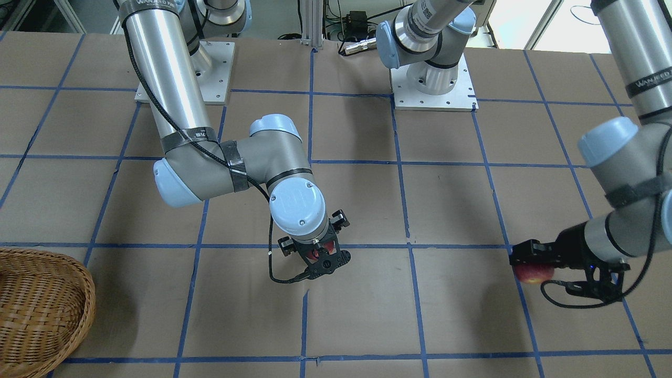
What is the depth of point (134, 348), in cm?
72.7
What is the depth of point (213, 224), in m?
0.867
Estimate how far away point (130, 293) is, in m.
0.781
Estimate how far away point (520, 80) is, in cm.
115.8
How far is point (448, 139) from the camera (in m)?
1.032
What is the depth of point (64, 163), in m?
0.934
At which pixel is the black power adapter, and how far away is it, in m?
(356, 24), 2.234 m
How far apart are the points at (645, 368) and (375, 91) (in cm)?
91.6
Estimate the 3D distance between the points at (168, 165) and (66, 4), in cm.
183.8
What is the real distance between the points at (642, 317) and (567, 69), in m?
0.792
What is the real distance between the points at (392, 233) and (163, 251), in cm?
52.9
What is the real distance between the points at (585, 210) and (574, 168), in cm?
12.6
